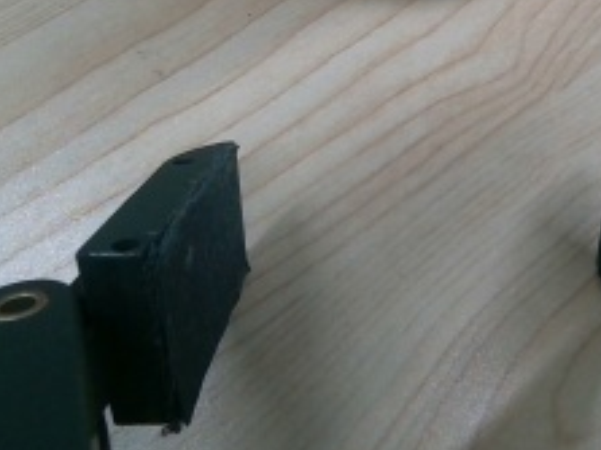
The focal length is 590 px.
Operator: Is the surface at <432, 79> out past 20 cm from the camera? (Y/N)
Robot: N.
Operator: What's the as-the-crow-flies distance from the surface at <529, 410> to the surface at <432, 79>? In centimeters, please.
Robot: Roughly 6.8 cm in a straight line.
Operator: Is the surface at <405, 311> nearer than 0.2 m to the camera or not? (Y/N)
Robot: Y.
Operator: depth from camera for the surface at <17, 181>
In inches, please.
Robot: I'd estimate 4.8 in.
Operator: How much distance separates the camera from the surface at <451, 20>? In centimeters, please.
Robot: Its depth is about 12.7 cm.
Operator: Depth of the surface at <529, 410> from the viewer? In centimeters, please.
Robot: The surface at <529, 410> sits about 9.2 cm away.
